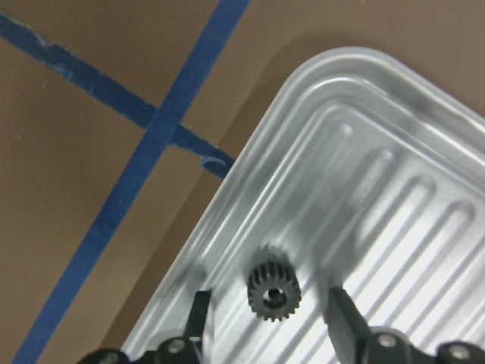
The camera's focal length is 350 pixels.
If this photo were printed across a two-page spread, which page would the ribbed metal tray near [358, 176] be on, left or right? right
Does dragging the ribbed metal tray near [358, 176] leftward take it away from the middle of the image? no
